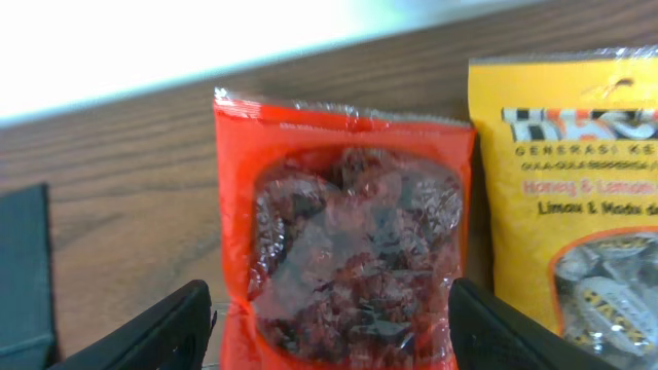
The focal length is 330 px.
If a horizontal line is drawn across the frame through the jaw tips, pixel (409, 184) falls above it.
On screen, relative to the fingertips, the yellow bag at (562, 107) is higher.
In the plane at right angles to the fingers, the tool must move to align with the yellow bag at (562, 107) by 97 mm to the right and 43 mm up.
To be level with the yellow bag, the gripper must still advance 66 mm.
